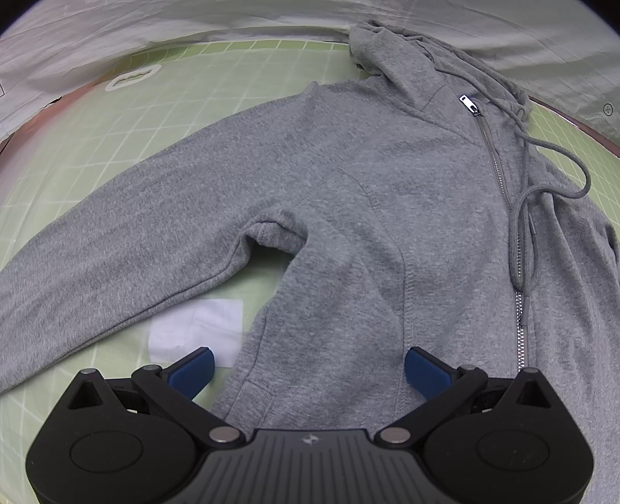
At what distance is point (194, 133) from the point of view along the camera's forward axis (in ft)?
0.717

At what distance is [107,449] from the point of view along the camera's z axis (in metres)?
0.045

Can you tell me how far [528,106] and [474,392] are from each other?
382 millimetres

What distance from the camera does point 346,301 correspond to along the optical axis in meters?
0.137

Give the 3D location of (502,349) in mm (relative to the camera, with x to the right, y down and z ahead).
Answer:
(113, 39, 139)

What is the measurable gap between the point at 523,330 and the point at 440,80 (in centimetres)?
24.3

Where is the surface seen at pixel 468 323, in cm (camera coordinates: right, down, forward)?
(9.0, 2.3, 14.5)

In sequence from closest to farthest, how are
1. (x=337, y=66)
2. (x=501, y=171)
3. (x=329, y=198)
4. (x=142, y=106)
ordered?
(x=329, y=198)
(x=501, y=171)
(x=142, y=106)
(x=337, y=66)

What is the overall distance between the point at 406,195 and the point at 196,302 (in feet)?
0.495

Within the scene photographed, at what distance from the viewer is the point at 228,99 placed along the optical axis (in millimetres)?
246

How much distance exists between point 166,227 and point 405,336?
0.547 ft

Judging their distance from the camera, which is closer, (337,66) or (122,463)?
(122,463)

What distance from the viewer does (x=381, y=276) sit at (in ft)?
0.502

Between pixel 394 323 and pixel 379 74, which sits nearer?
pixel 394 323

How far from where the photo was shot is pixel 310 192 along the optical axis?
18.2 cm

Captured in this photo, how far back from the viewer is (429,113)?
21.2cm

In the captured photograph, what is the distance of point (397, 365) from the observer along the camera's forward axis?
0.137m
